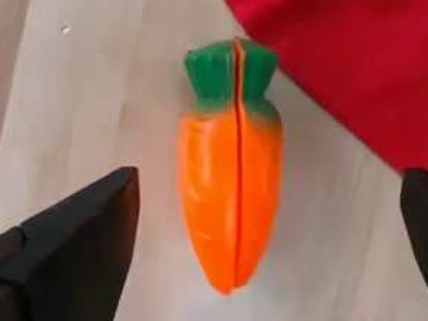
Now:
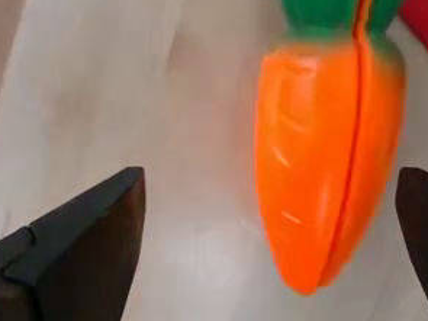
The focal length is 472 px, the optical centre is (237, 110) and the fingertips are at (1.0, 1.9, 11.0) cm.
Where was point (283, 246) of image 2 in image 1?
[204, 257]
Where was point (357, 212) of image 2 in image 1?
[253, 229]
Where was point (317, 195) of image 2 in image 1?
[222, 218]
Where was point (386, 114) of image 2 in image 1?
[263, 157]
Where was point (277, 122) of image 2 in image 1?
[189, 168]
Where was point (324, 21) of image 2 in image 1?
[213, 95]
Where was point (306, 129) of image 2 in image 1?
[207, 173]
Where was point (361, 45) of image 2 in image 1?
[240, 111]
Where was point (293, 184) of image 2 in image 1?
[203, 211]
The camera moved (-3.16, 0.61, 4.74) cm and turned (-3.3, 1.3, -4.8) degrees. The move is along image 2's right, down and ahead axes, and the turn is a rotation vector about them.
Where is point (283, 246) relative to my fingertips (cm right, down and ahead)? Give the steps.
Same point in image 1: (204, 257)
Lens distortion: small
With the camera's turn undone = (204, 257) rotated by (3.3, -1.3, 4.8) degrees = (183, 224)
Shift in x = 183 - 283 = -100 px
Pixels from centre = 183 - 237 = -54 px
Depth = (focal length · move right - pixels from centre · move ahead) / shift = (472 · (-3.16) - (-54) · 4.74) / (-100) = (-1491.52 - (-255.96)) / (-100) = -1235.56 / (-100) = 12.4 cm
Right of the camera = (x - centre x) · depth / focal length = (283 - 237) · 12.4 / 472 = 1.2 cm
Down from the camera = (y - centre y) · depth / focal length = (246 - 110) · 12.4 / 472 = 3.6 cm
From the fingertips = (right, down, depth) - fingertips = (1.2, 3.6, 12.4) - (1.0, 1.9, 11.0) = (0.2, 1.7, 1.4) cm
Between the fingers? no
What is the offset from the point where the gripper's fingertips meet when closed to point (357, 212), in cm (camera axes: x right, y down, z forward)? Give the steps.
Same point in image 1: (253, 229)
Lens distortion: small
With the camera's turn undone = (253, 229) rotated by (3.3, -1.3, 4.8) degrees = (233, 201)
Shift in x = 233 - 357 = -124 px
Pixels from centre = 233 - 237 = -4 px
Depth = (focal length · move right - pixels from centre · move ahead) / shift = (472 · (-3.16) - (-4) · 4.74) / (-124) = (-1491.52 - (-18.96)) / (-124) = -1472.56 / (-124) = 11.9 cm
Right of the camera = (x - centre x) · depth / focal length = (357 - 237) · 11.9 / 472 = 3.0 cm
Down from the camera = (y - centre y) · depth / focal length = (212 - 110) · 11.9 / 472 = 2.6 cm
From the fingertips = (right, down, depth) - fingertips = (3.0, 2.6, 11.9) - (1.0, 1.9, 11.0) = (2.0, 0.7, 0.9) cm
Between the fingers? maybe
